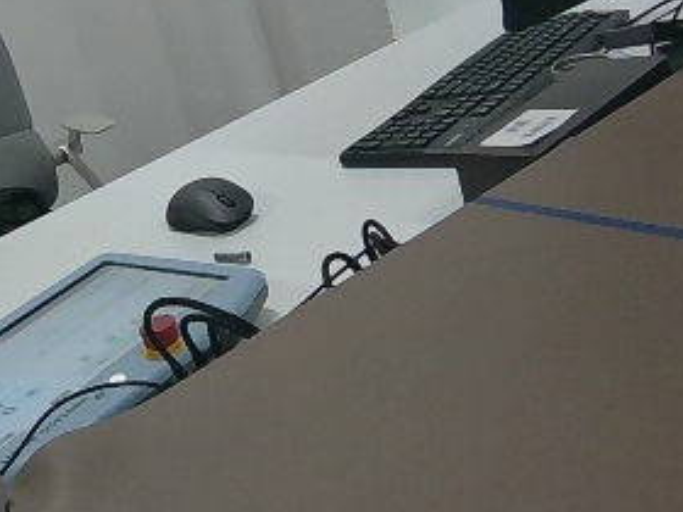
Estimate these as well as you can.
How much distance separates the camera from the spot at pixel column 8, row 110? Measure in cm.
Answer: 220.0
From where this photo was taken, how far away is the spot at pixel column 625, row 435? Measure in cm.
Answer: 50.0
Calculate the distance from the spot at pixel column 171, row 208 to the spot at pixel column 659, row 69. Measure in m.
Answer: 0.476
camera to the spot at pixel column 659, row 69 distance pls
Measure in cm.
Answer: 103.1
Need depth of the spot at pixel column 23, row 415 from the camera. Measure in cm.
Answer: 79.5
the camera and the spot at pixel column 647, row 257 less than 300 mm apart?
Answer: no
